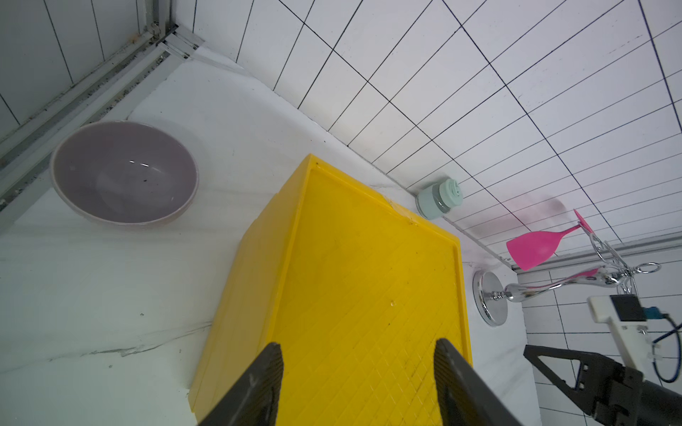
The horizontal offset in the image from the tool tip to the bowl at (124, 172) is 274 mm left.
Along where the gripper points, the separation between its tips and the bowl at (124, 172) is 214 mm.
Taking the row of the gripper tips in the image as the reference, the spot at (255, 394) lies below it.
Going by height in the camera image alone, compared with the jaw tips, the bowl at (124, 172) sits higher.
